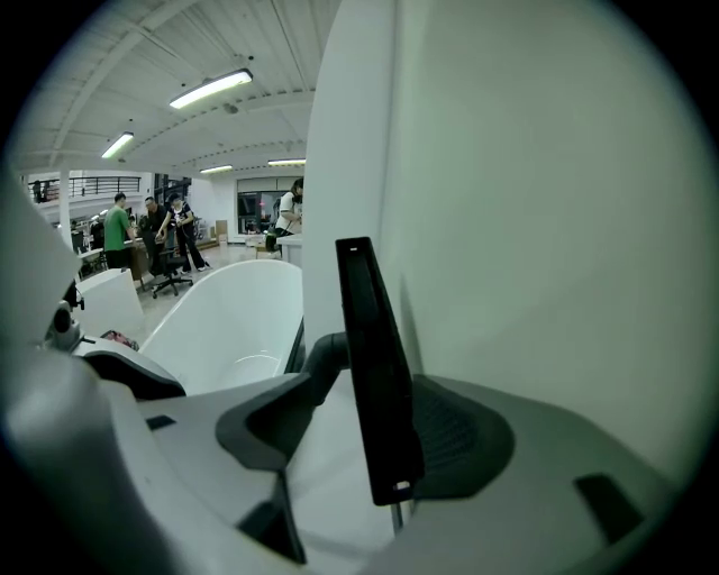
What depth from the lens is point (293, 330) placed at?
0.619m

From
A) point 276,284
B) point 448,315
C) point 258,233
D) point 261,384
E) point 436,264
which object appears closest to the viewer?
point 261,384

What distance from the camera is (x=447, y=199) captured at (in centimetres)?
10.7

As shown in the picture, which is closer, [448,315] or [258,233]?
[448,315]

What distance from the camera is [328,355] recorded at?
0.132m

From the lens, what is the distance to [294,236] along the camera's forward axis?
1.587 m

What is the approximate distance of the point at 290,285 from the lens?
3.209 feet

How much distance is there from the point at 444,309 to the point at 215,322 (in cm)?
117.2

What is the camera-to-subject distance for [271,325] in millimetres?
960

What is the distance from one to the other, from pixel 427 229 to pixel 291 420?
0.171 metres

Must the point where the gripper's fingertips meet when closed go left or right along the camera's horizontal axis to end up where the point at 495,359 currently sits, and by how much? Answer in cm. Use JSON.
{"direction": "right", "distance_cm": 6.7}

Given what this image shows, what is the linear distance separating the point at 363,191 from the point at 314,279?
0.256 meters

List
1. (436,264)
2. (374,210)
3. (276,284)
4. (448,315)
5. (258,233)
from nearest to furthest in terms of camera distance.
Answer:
(448,315)
(436,264)
(374,210)
(276,284)
(258,233)

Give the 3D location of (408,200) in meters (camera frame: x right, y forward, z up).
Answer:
(0.061, 0.201, 0.115)

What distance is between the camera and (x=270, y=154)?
3.585 metres

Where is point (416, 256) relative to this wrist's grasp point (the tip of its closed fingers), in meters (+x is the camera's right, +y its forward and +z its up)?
(0.066, 0.070, 0.088)

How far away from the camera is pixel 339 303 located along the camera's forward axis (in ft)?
1.551

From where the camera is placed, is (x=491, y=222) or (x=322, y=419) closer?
(x=491, y=222)

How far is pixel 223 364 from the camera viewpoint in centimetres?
79.3

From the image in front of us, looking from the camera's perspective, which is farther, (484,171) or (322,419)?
(322,419)

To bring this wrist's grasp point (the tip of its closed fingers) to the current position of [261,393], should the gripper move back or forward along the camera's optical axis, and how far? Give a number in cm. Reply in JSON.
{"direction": "back", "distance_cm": 5.1}

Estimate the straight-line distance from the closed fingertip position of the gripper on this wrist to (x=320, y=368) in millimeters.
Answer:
37

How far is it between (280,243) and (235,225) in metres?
6.051

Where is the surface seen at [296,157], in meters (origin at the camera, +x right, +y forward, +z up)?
(-1.805, 3.847, 3.634)

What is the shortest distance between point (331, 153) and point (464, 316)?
0.439 metres

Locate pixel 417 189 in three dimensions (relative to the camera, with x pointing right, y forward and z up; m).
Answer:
(0.062, 0.168, 0.111)
